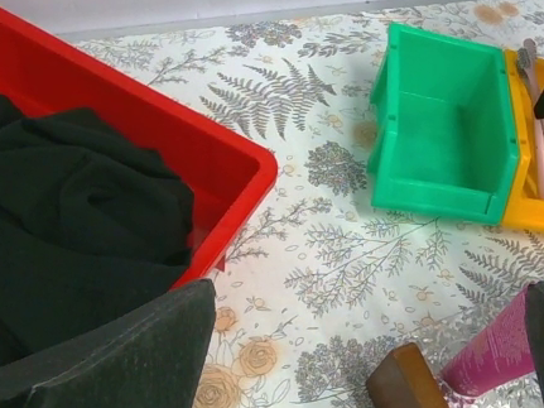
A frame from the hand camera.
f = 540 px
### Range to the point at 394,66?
48.5cm

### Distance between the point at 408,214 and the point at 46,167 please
29.2cm

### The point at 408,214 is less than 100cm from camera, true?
yes

